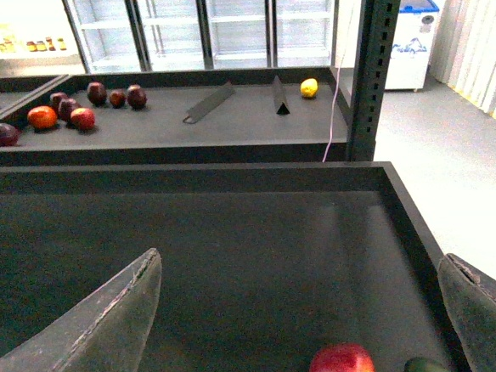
The left/right displacement of the apple at (342,365) relative to the tool tip is 77 millimeters right.
Along the gripper's pointing direction, the apple at (342,365) lies ahead of the fingertips by 169 millimeters.
